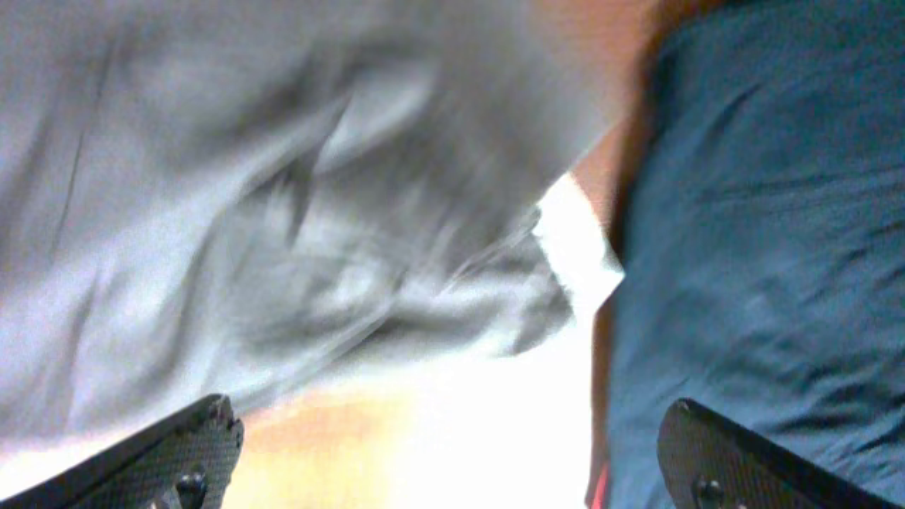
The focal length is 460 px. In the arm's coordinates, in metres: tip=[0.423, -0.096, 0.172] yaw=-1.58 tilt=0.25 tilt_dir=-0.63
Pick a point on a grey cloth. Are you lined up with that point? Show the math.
Grey cloth: at (280, 160)
Spot straight below the gripper: (403, 244)
Gap right in the picture ≈ -0.065 m
Gap up in the picture ≈ 0.048 m
Picture right, in the arm's axes = (cos(yaw), sin(yaw)) = (cos(-1.58), sin(-1.58)) = (-0.009, -1.000)
Picture up, in the arm's axes = (-sin(yaw), cos(yaw)) = (1.000, -0.009)
Move = gap right × picture right + gap up × picture up = -0.065 × (-0.009, -1.000) + 0.048 × (1.000, -0.009) = (0.049, 0.065) m
Target = tip + move = (0.423, -0.096) + (0.049, 0.065) = (0.472, -0.031) m
Length of the move = √(0.049² + 0.065²) = 0.081 m
Lined up (within 0.02 m)? 0.081 ≥ 0.02, so no
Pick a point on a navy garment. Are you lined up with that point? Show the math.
Navy garment: at (761, 290)
Spot straight below the gripper: (403, 244)
Gap right in the picture ≈ 0.215 m
Gap up in the picture ≈ -0.027 m
Picture right, in the arm's axes = (cos(yaw), sin(yaw)) = (cos(-1.58), sin(-1.58)) = (-0.009, -1.000)
Picture up, in the arm's axes = (-sin(yaw), cos(yaw)) = (1.000, -0.009)
Move = gap right × picture right + gap up × picture up = 0.215 × (-0.009, -1.000) + (-0.027) × (1.000, -0.009) = (-0.029, -0.215) m
Target = tip + move = (0.423, -0.096) + (-0.029, -0.215) = (0.394, -0.311) m
Length of the move = √((-0.029)² + (-0.215)²) = 0.217 m
Lined up (within 0.02 m)? 0.217 ≥ 0.02, so no
